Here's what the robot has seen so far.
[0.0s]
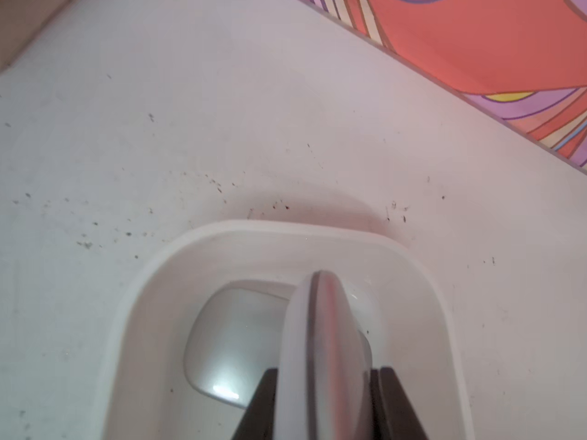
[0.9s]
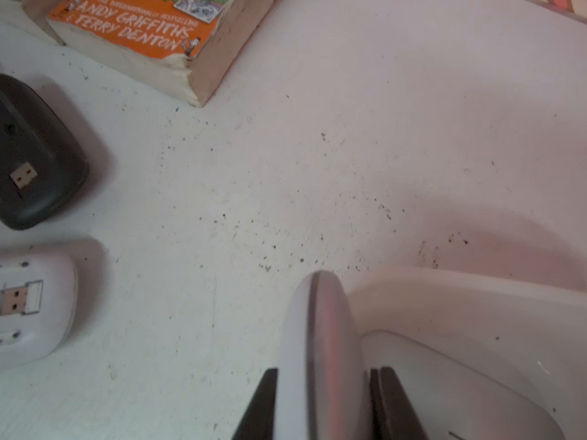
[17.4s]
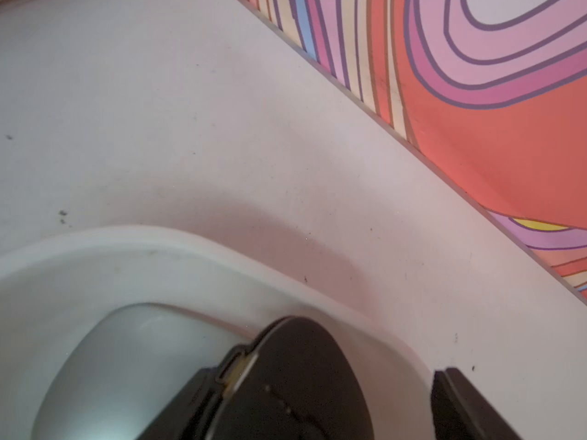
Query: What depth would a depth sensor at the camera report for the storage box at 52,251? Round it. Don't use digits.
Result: nine centimetres
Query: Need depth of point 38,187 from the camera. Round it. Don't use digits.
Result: fifteen centimetres
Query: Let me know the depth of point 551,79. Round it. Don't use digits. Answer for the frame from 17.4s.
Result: twenty-two centimetres
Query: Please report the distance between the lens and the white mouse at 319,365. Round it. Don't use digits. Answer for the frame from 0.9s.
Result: seven centimetres
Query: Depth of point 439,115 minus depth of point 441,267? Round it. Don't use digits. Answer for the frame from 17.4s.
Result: five centimetres
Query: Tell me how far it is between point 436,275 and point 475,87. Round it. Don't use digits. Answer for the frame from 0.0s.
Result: twenty-six centimetres
